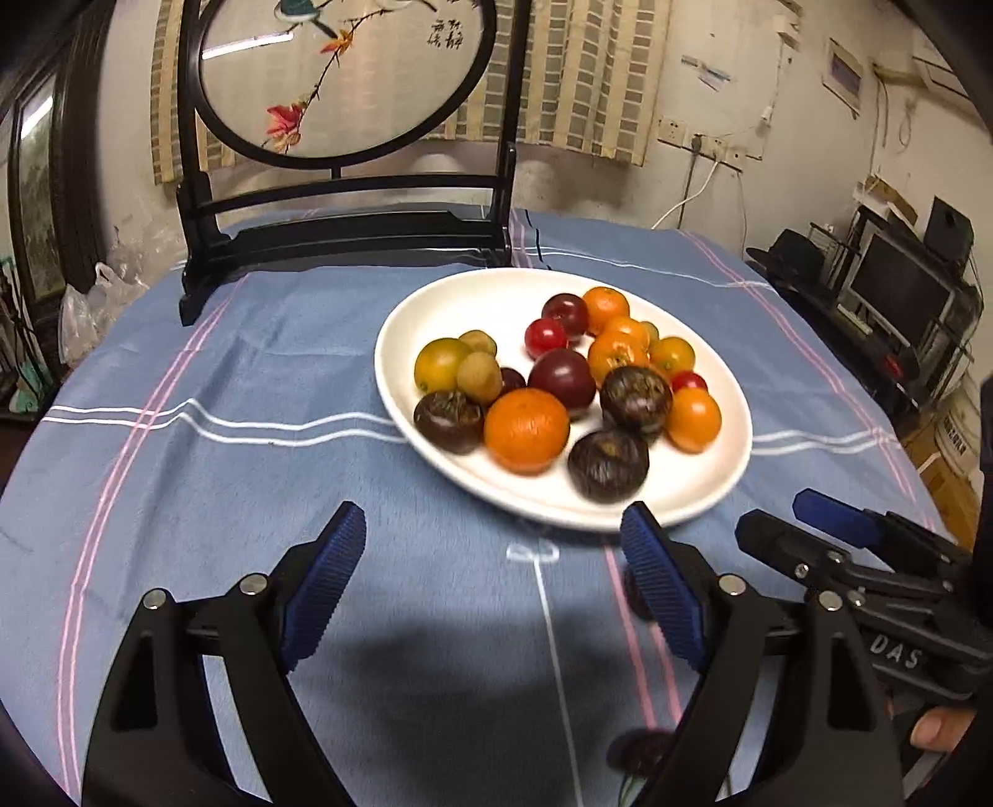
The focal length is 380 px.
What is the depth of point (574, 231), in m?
0.524
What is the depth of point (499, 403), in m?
0.193
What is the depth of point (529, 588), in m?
0.162
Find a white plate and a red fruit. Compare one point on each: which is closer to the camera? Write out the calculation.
White plate: at (684, 486), depth ~ 19.8 cm
Red fruit: at (546, 334), depth ~ 26.0 cm
Compare the depths: 19.8 < 26.0
Closer: white plate
